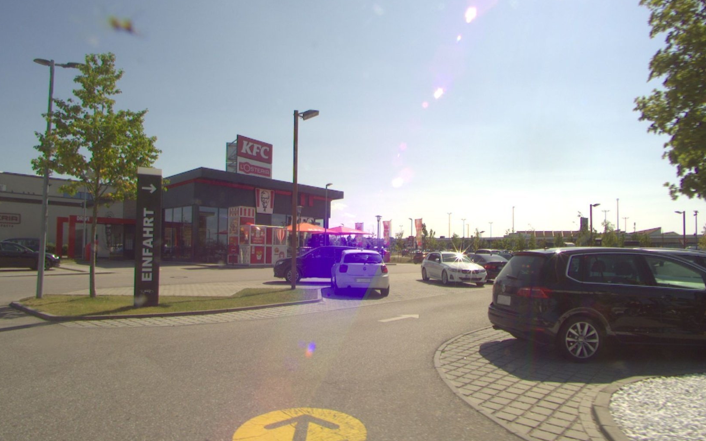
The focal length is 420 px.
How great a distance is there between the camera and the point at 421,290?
15.9 metres

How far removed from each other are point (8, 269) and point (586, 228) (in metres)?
49.9

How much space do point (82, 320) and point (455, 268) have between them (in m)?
13.9

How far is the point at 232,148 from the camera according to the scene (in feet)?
254

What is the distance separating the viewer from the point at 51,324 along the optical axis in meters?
7.70

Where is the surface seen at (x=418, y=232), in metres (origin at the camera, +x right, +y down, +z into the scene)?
(10.03, 1.84, 65.62)

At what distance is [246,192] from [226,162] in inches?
1779

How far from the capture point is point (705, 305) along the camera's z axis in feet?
19.1

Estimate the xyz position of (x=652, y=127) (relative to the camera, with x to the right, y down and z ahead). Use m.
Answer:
(2.63, -0.78, 3.78)

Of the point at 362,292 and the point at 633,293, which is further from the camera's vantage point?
the point at 362,292

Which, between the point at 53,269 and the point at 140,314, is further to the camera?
the point at 53,269

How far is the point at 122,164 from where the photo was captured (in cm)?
1038

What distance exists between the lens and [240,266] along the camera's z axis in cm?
2637

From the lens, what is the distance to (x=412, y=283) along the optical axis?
765 inches

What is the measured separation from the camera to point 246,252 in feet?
88.8

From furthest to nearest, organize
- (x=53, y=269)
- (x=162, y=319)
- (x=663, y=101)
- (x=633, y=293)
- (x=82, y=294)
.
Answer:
1. (x=53, y=269)
2. (x=82, y=294)
3. (x=162, y=319)
4. (x=633, y=293)
5. (x=663, y=101)

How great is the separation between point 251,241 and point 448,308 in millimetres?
19551

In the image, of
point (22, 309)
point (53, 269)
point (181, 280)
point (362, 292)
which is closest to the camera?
point (22, 309)

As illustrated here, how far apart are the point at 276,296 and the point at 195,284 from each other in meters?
5.83

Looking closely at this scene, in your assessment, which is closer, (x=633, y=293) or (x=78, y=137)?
(x=633, y=293)

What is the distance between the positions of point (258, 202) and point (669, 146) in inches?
1306

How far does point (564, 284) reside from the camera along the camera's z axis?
18.9 ft

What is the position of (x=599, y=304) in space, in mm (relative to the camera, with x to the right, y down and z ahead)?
(3354, 1104, 5761)
